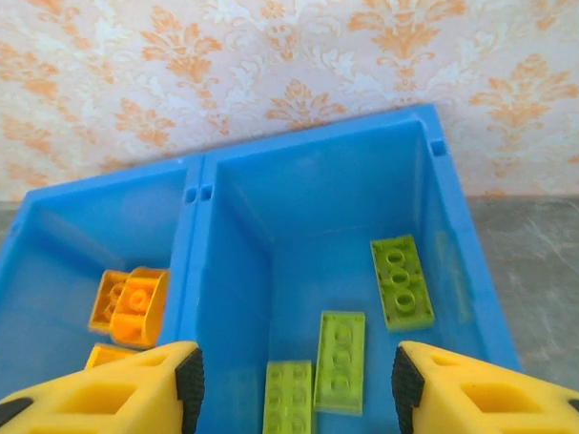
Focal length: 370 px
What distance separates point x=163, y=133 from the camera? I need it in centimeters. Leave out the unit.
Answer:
32.5
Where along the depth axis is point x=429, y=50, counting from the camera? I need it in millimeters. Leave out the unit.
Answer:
216
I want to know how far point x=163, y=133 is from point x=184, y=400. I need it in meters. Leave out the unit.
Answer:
0.283
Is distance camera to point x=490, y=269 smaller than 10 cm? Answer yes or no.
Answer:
no
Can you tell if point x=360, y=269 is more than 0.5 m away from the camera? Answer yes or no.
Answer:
no
